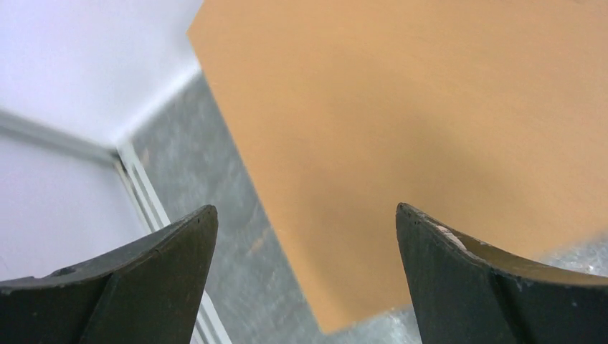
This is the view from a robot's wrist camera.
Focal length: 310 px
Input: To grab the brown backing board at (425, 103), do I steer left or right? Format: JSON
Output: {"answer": "right"}
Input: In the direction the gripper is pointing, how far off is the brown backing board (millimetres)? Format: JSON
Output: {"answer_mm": 109}
